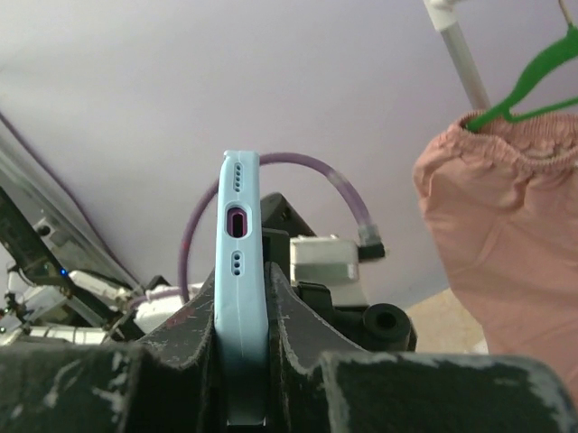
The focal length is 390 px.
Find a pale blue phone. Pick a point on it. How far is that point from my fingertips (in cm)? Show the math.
Where the fingertips would meet: at (249, 273), depth ≈ 14.9 cm
Pale blue phone: at (239, 286), depth ≈ 9.7 cm
Ahead = object depth - fingertip depth = 9.7 - 14.9 = -5.2 cm
Right of the fingertips ≈ -0.1 cm
Down from the fingertips ≈ -0.4 cm
Distance = √(ahead² + right² + down²) = √((-5.2)² + (-0.1)² + (-0.4)²) = 5.2 cm
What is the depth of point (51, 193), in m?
0.777
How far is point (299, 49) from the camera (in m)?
0.650
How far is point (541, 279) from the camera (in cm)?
51.4
